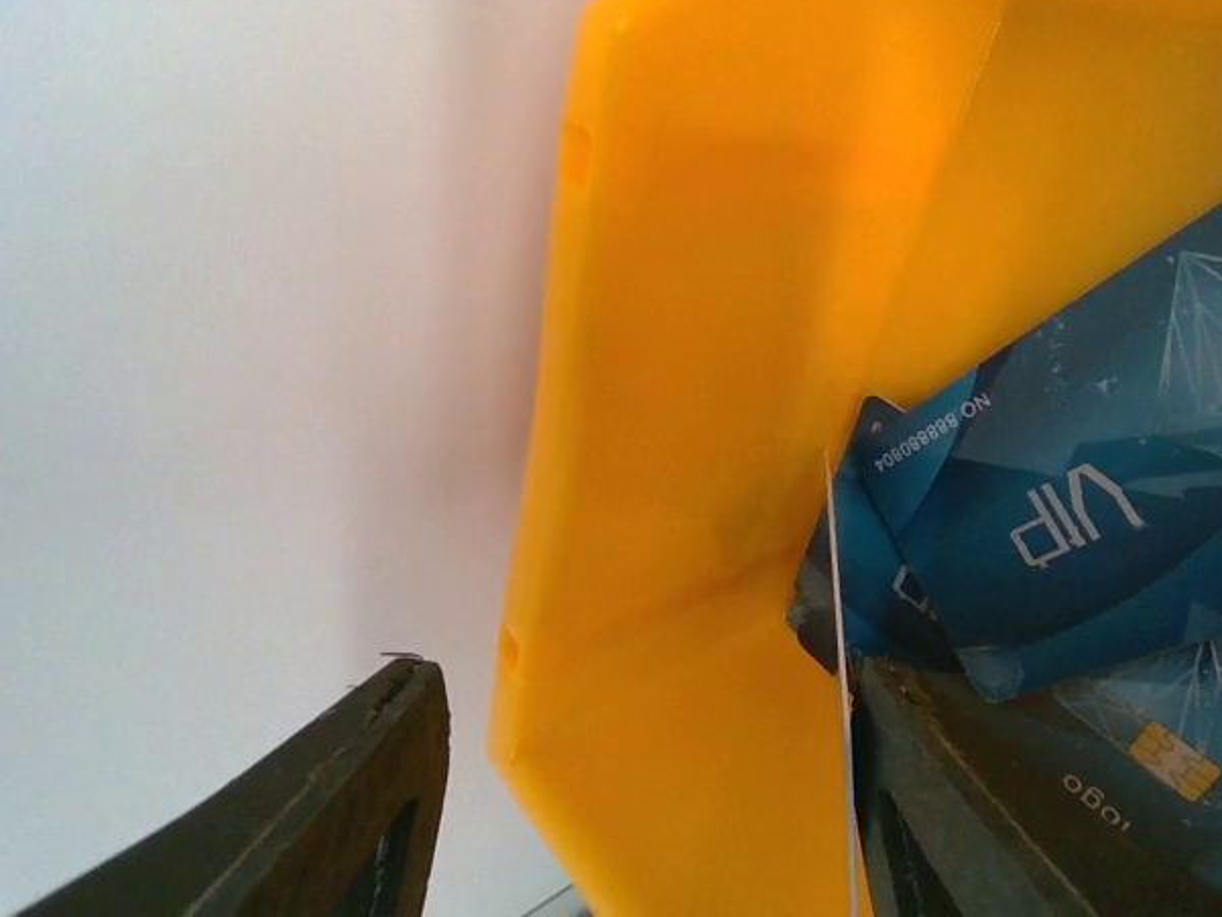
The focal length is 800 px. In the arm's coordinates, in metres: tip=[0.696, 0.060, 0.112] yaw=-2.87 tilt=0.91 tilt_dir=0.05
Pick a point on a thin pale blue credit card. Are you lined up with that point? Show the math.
Thin pale blue credit card: pixel (1090, 501)
Spot straight below the gripper: (996, 540)
Error right in the picture ≈ 0.015 m
Error up in the picture ≈ 0.011 m
Picture right, in the arm's axes = (cos(yaw), sin(yaw)) = (cos(-2.87), sin(-2.87)) = (-0.963, -0.268)
Picture up, in the arm's axes = (-sin(yaw), cos(yaw)) = (0.268, -0.963)
Move = error right × picture right + error up × picture up = 0.015 × (-0.963, -0.268) + 0.011 × (0.268, -0.963) = (-0.011, -0.015) m
Target = tip + move = (0.696, 0.060) + (-0.011, -0.015) = (0.685, 0.045) m
Distance to move = √((-0.011)² + (-0.015)²) = 0.019 m
Lined up (within 0.02 m)? 0.019 < 0.02, so yes
